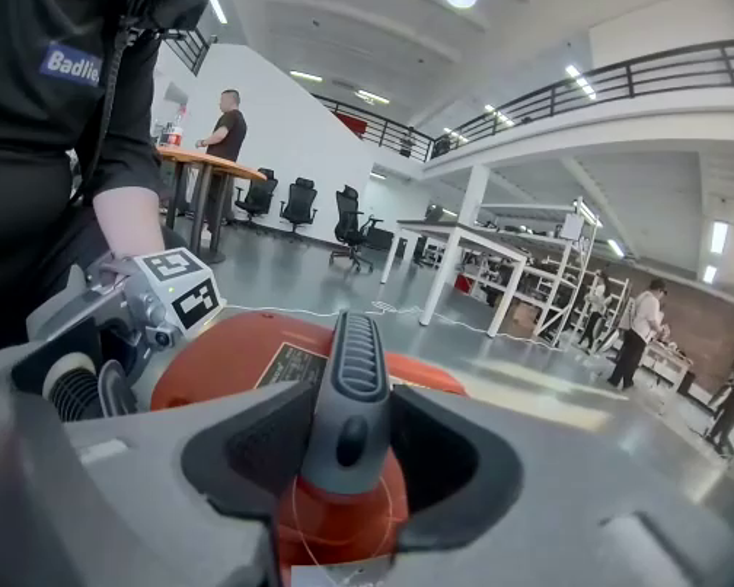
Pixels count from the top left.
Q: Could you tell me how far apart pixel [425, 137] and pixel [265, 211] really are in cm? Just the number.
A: 458
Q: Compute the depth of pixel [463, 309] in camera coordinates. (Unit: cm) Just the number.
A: 236
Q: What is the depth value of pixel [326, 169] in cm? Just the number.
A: 359
